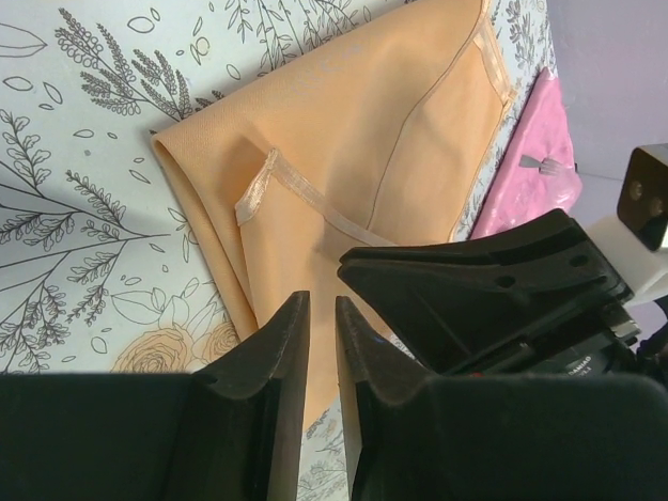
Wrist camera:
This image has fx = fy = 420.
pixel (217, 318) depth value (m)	0.209
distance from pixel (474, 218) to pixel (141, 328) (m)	0.363
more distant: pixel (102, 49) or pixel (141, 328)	pixel (141, 328)
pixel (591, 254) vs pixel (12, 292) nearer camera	pixel (12, 292)
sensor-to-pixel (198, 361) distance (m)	0.209
